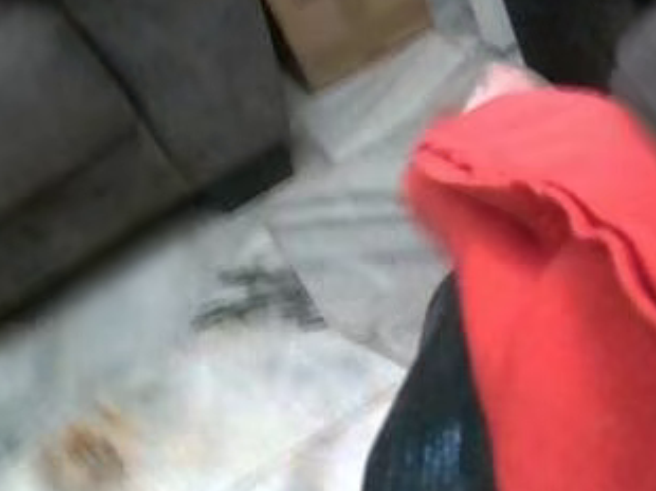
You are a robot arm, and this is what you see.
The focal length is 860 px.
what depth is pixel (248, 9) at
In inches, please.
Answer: approx. 42.4in
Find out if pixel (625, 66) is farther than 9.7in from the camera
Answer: yes
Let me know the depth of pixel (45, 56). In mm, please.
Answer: approx. 1011mm
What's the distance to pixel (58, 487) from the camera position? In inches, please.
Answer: approx. 40.9in
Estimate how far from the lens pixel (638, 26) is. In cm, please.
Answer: approx. 55.3cm
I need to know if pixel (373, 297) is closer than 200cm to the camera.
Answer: yes
